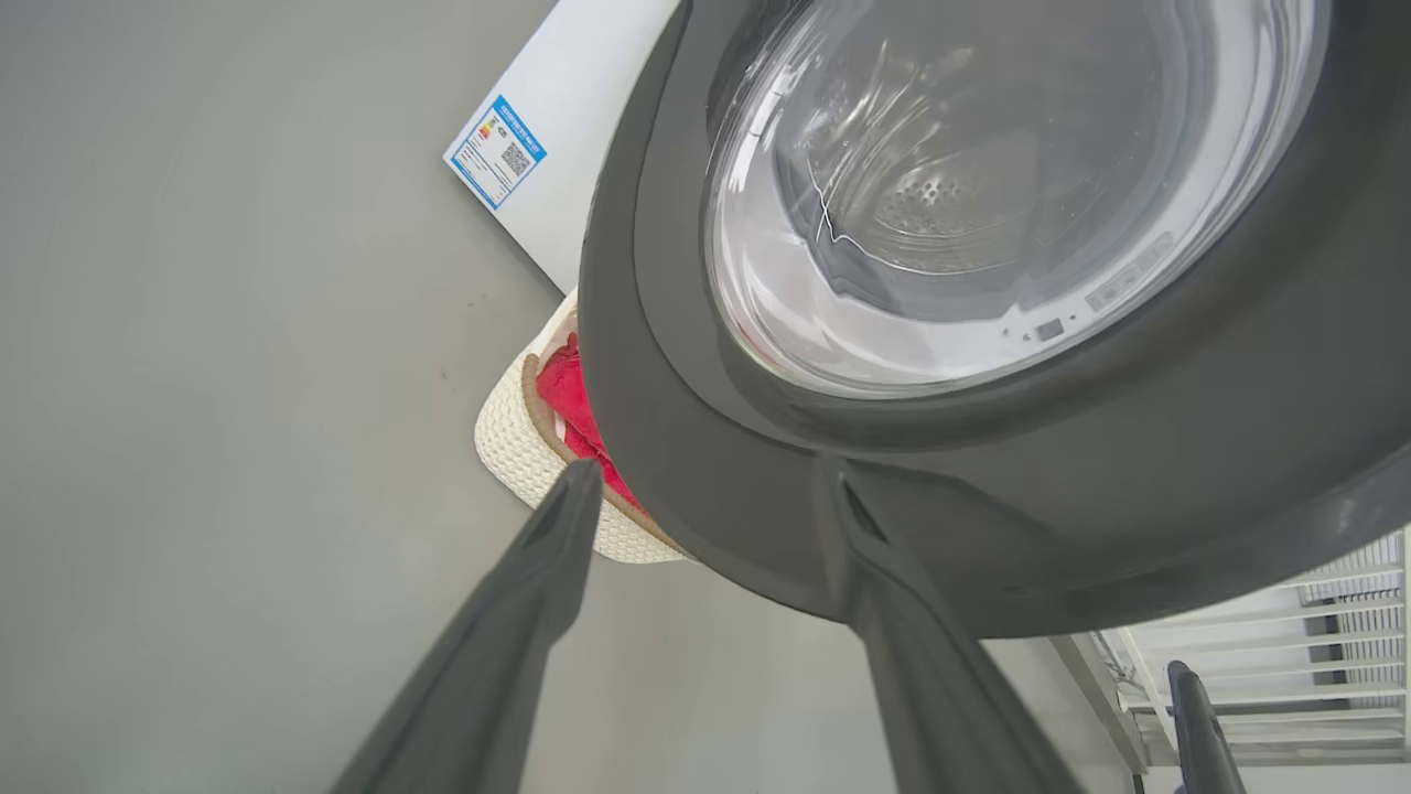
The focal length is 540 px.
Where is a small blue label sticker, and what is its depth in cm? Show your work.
Position in the image: (497, 156)
Edges: (471, 128), (524, 177)
Size in the image = sqrt((524 - 471)^2 + (177 - 128)^2) = 72 px
True size: about 7.4 cm
Distance from the camera = focal length * true size / size in the image = 540 * 7.4 / 72 = 55.5 cm
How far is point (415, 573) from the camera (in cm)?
45.3
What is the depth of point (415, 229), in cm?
52.1
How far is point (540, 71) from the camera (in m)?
0.499
